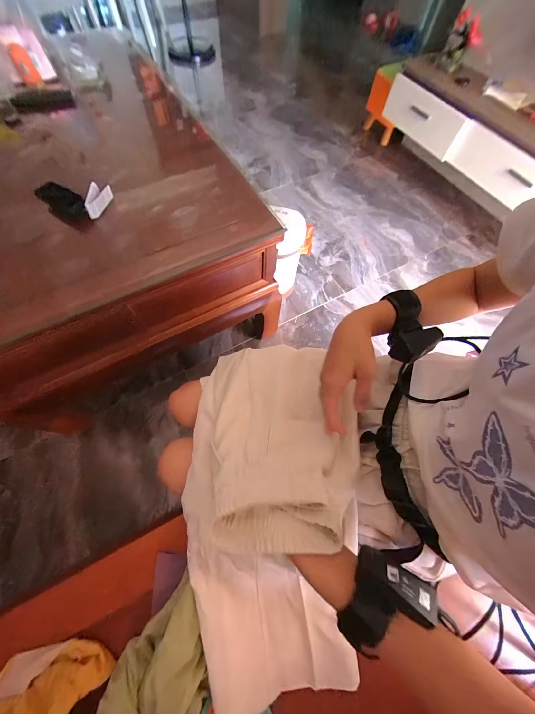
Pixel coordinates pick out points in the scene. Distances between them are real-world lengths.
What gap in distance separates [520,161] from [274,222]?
126.3 centimetres

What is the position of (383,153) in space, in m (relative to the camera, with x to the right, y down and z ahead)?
(0.785, -1.377, 1.660)

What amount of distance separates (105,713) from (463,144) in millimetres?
1991

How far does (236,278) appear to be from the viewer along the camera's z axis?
0.657m

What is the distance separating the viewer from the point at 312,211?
1.358 metres

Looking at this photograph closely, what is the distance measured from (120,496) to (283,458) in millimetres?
732

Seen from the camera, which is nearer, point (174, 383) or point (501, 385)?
point (501, 385)

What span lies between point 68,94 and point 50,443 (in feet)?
3.521

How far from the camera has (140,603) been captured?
1.342 ft

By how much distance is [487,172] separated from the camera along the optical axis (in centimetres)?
110.7

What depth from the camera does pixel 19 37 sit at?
0.711m

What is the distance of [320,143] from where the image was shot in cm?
157.4

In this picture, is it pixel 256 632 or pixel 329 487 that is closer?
pixel 329 487

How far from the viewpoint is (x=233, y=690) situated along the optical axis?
34.5cm

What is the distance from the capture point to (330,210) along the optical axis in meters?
1.381

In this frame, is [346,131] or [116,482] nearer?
[116,482]

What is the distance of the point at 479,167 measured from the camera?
1.114m

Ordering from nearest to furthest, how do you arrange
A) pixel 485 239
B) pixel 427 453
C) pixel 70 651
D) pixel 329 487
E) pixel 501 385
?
pixel 501 385 → pixel 427 453 → pixel 329 487 → pixel 70 651 → pixel 485 239

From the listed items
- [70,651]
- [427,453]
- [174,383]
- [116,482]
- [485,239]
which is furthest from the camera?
[485,239]

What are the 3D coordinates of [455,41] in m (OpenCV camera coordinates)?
(0.893, -1.500, 1.168)

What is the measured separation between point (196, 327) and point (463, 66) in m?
1.837

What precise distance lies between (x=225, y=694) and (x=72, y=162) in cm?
141.2

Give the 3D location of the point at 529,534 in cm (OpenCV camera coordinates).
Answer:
(17.5, 11.8, 16.4)
